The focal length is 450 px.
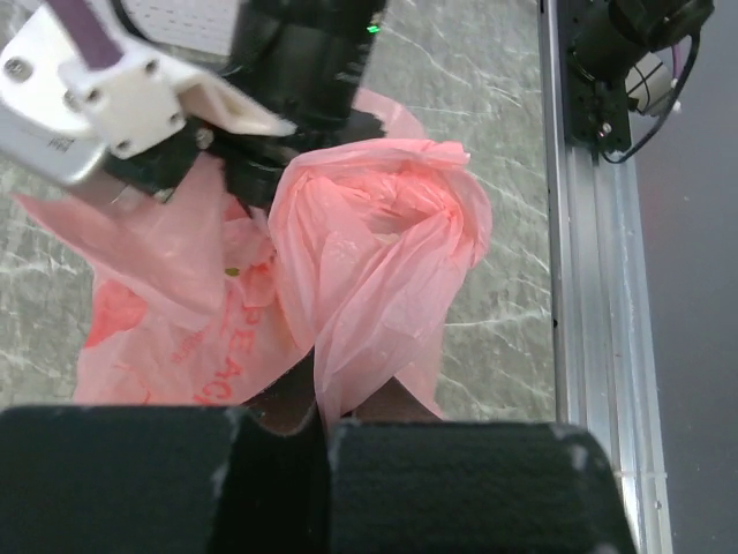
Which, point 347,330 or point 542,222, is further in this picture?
point 542,222

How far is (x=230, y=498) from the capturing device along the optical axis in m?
0.037

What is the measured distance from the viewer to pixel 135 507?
0.030m

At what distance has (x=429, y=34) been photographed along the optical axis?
1.479 feet

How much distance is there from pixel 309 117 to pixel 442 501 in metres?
0.163

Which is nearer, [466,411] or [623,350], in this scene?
[466,411]

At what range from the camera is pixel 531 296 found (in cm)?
39.6

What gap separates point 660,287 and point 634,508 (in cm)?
19.7

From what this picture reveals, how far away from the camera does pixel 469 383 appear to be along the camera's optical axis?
1.200 ft

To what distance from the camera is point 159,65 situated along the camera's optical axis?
0.113 metres

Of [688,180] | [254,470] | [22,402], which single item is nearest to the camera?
[254,470]

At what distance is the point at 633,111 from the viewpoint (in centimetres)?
47.1

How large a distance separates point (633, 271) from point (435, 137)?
22.5 centimetres

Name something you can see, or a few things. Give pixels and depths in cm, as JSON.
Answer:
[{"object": "green light", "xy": [371, 28], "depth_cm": 17.2}, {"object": "white bracket", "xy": [115, 92], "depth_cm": 10.9}]

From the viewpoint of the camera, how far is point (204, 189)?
15.6cm

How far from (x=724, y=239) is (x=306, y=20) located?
1.598 ft

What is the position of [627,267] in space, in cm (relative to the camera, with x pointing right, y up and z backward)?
(24.6, 1.2, -42.2)

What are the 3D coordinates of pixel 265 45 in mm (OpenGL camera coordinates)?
(-37, 85, -163)
